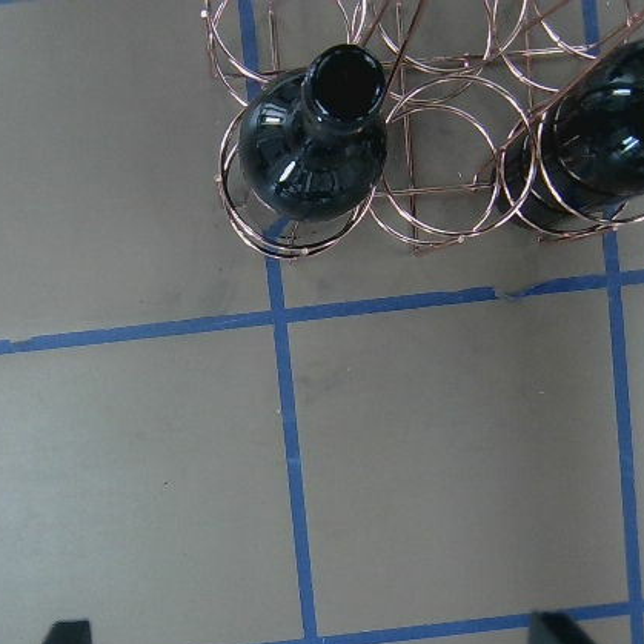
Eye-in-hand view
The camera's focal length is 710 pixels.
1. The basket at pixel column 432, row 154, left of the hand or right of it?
To bring the tool in line with the basket at pixel column 432, row 154, nudge it right.
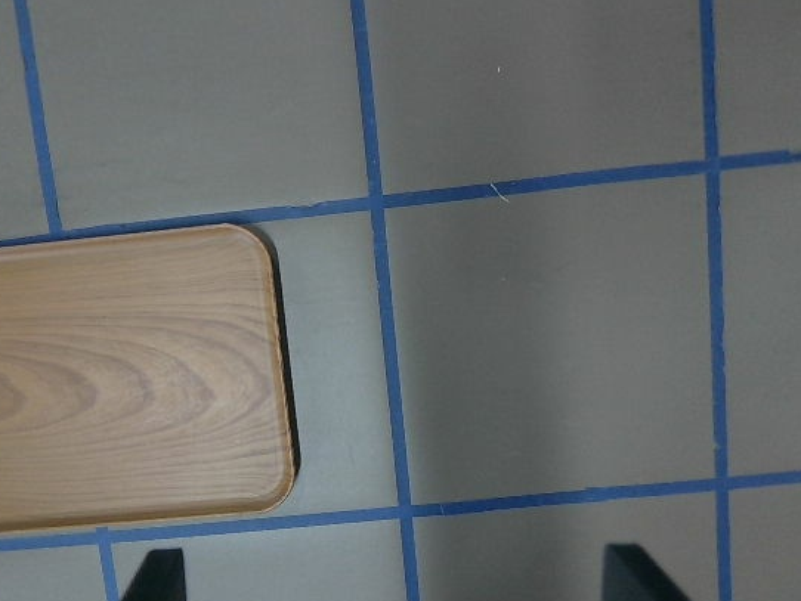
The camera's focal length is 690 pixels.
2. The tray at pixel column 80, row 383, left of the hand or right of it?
To bring the tool in line with the tray at pixel column 80, row 383, nudge it left.
